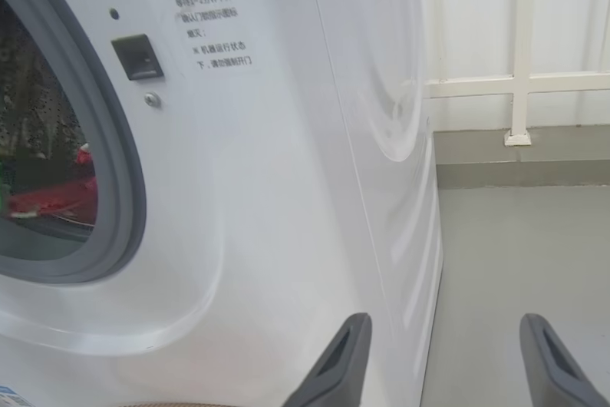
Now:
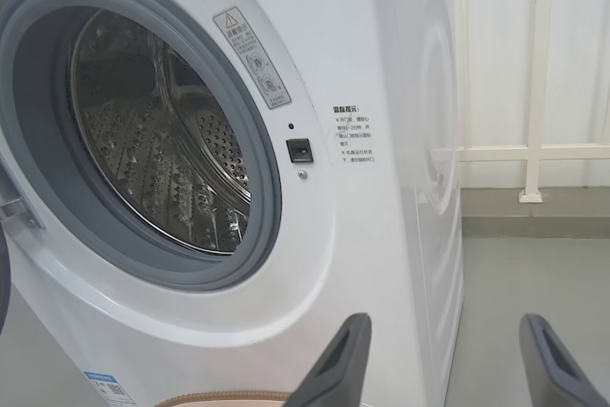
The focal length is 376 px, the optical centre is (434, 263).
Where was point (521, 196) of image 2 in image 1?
[507, 138]
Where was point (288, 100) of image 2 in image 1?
out of view
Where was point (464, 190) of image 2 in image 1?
[439, 134]
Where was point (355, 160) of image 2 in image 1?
[219, 63]
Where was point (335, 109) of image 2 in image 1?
out of view
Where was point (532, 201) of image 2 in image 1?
[519, 143]
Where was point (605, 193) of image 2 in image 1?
[601, 132]
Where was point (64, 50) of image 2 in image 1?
out of view
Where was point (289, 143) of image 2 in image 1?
[118, 45]
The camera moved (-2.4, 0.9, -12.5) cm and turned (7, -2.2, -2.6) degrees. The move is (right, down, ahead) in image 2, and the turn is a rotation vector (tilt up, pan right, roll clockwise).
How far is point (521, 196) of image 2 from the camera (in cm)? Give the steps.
In image 1: (507, 138)
Lens distortion: small
With the camera's turn undone = (507, 138) rotated by (-7, 2.2, 2.6) degrees = (524, 190)
Shift in y = 190 − 196 = -6 px, too small to triangulate
Estimated depth ≈ 105.3 cm
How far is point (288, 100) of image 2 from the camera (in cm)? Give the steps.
In image 1: out of view, so can't triangulate
Estimated depth ≈ 31.3 cm
